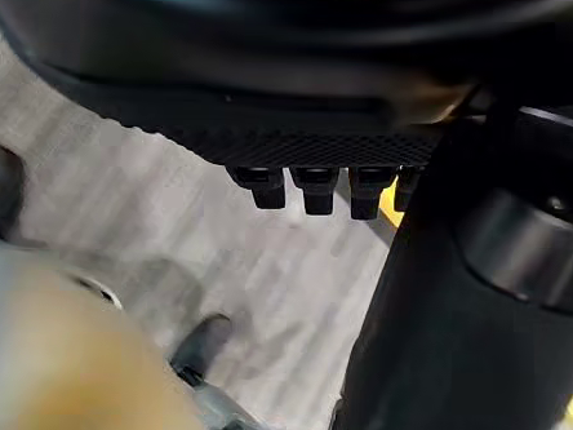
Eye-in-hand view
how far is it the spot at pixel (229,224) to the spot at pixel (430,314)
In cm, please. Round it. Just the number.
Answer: 70
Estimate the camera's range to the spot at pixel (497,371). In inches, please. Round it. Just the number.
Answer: 2
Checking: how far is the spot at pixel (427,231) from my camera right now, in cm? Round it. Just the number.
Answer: 6
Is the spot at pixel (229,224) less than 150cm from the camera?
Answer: yes
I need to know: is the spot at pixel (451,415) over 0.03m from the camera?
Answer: yes
